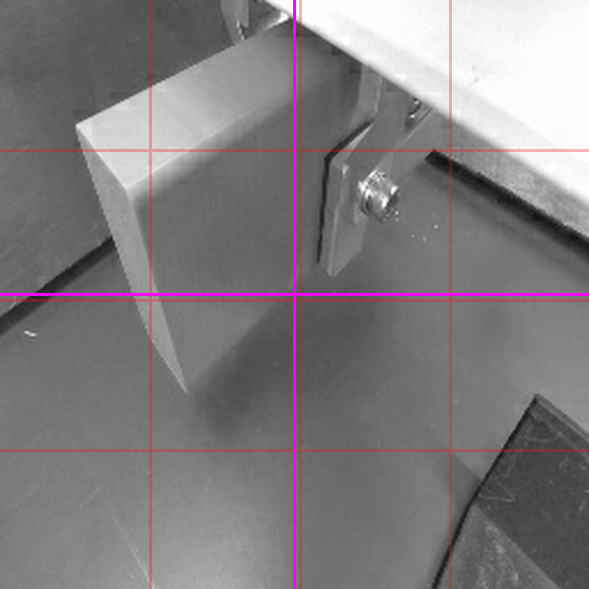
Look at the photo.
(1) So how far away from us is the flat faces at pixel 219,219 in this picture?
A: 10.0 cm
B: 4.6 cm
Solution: A: 10.0 cm
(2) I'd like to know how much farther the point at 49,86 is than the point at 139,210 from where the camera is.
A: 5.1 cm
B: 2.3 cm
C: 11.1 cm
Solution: C: 11.1 cm
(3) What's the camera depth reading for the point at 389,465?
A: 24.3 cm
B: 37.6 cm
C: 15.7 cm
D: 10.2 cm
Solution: C: 15.7 cm
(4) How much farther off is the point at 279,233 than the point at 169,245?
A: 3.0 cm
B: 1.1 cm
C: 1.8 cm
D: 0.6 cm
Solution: A: 3.0 cm
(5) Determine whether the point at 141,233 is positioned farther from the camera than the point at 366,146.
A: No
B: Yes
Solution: A: No
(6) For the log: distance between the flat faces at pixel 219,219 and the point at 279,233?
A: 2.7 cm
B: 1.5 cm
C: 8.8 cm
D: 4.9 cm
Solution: A: 2.7 cm
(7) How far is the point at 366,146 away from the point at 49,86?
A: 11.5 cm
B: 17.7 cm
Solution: B: 17.7 cm
